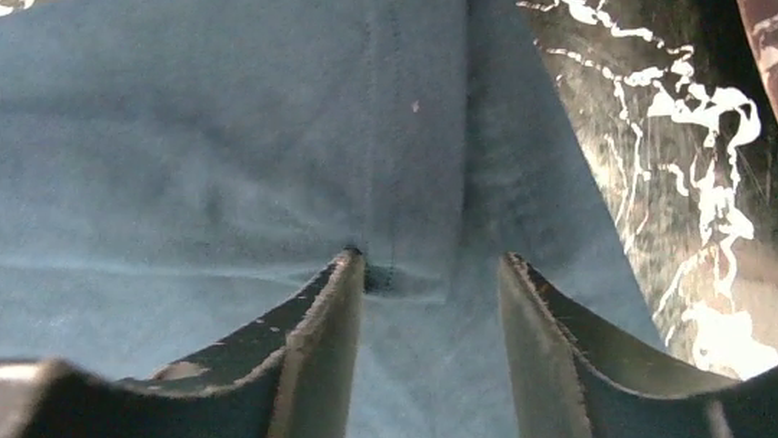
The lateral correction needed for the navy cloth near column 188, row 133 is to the left.
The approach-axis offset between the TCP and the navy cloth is 0.030 meters.
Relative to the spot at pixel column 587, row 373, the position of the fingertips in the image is higher.
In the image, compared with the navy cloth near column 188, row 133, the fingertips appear lower.
